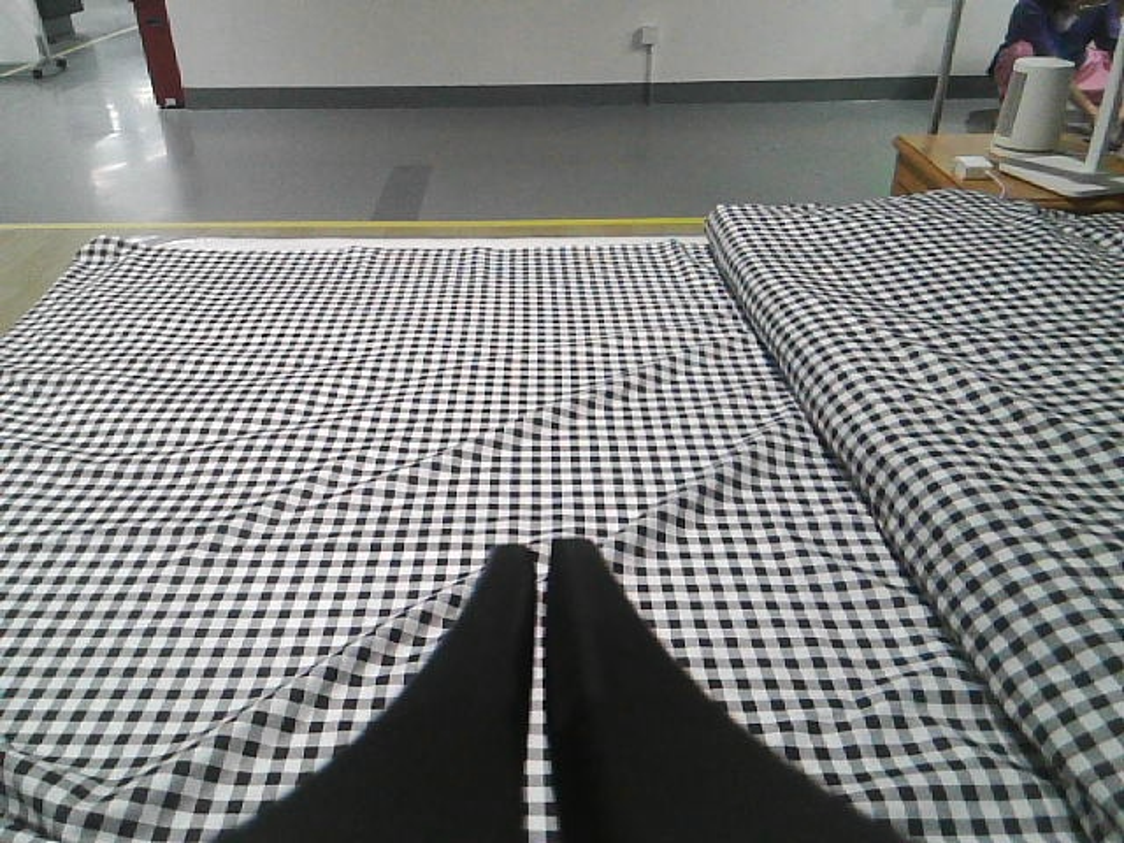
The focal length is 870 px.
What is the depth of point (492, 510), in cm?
84.2
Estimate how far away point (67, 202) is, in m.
3.576
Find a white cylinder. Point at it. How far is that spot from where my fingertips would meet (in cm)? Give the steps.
Where the fingertips would meet: at (544, 603), depth ~ 12.0 cm
White cylinder: at (1031, 115), depth ~ 181.8 cm
Forward = object depth - fingertip depth = 181.8 - 12.0 = 169.8 cm
Right of the fingertips ~ 101.5 cm
Down from the fingertips ~ -59.7 cm
Straight-line distance = sqrt(forward**2 + right**2 + down**2) = sqrt(169.8**2 + 101.5**2 + (-59.7)**2) = 206.6 cm
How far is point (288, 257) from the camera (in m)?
1.442
